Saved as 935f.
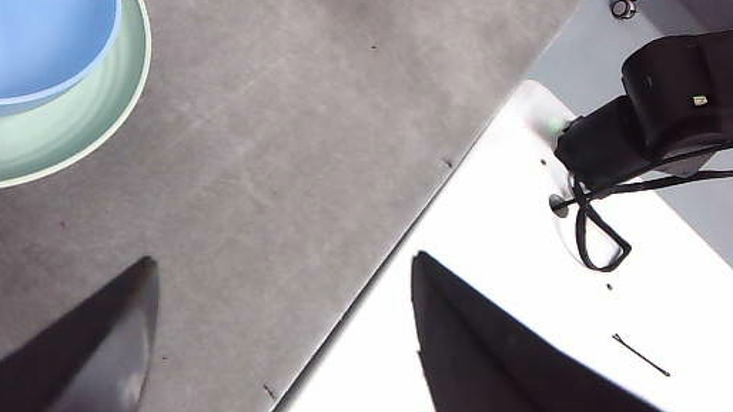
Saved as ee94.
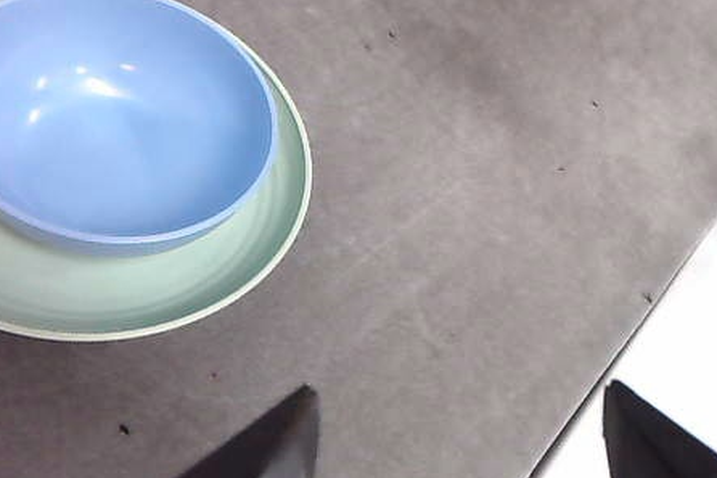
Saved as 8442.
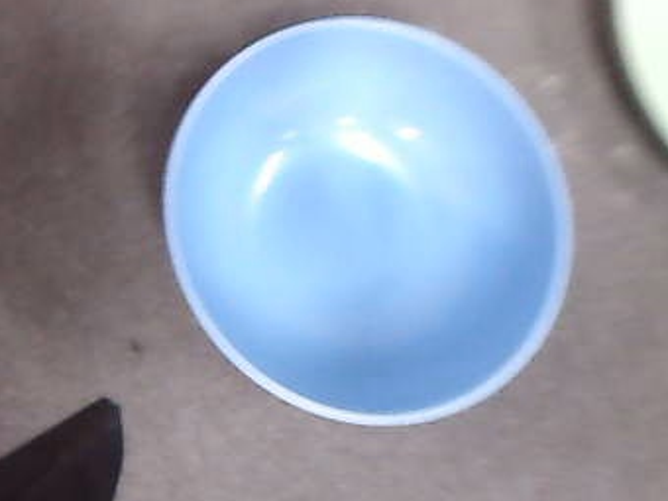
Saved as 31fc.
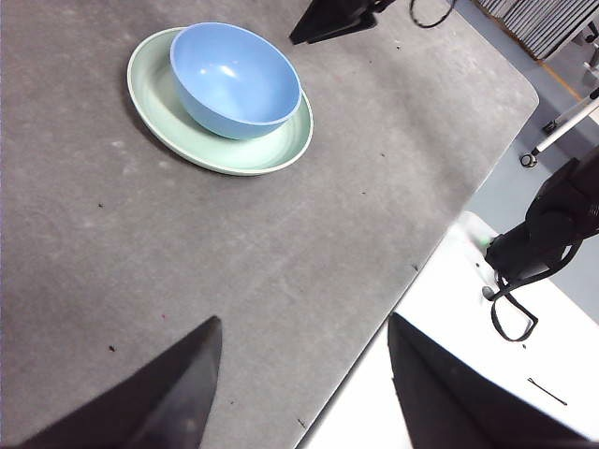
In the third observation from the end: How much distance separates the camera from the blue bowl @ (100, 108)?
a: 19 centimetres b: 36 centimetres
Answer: b: 36 centimetres
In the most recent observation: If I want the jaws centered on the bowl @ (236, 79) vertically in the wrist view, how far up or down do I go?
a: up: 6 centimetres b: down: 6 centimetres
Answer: a: up: 6 centimetres
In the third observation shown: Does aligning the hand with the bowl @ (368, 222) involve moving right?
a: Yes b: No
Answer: b: No
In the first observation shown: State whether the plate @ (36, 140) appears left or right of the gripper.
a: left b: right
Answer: a: left
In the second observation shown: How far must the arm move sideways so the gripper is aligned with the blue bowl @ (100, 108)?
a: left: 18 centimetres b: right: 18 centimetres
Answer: a: left: 18 centimetres
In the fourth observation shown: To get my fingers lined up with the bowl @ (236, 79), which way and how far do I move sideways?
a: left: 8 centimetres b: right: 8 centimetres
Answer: a: left: 8 centimetres
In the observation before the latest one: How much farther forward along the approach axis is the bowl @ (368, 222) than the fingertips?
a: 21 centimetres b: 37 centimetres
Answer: a: 21 centimetres
